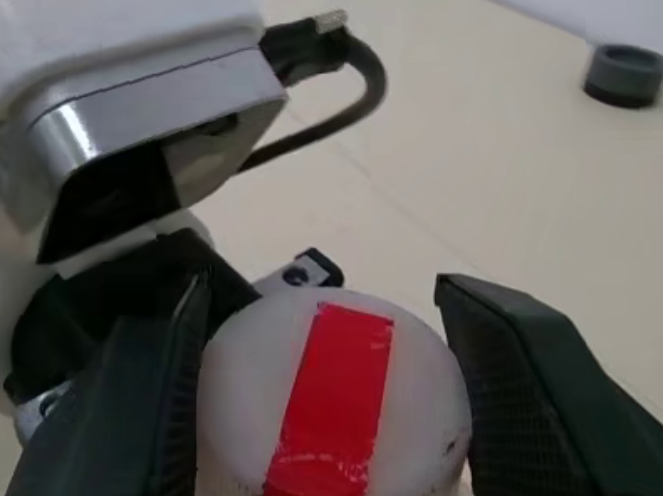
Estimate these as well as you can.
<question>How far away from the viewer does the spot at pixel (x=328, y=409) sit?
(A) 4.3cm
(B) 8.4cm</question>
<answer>B</answer>
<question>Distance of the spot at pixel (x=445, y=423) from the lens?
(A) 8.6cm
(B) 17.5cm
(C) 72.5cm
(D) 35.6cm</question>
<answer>A</answer>
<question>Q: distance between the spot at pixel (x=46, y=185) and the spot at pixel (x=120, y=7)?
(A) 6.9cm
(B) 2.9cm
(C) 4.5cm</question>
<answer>B</answer>
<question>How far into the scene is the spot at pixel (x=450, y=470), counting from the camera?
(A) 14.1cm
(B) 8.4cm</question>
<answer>B</answer>
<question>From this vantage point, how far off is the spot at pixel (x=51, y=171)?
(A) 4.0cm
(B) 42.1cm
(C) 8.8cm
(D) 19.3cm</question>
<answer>C</answer>
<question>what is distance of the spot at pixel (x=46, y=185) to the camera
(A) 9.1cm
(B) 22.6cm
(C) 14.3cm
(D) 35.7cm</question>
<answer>A</answer>
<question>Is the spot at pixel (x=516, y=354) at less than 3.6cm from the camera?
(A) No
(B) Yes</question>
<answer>A</answer>
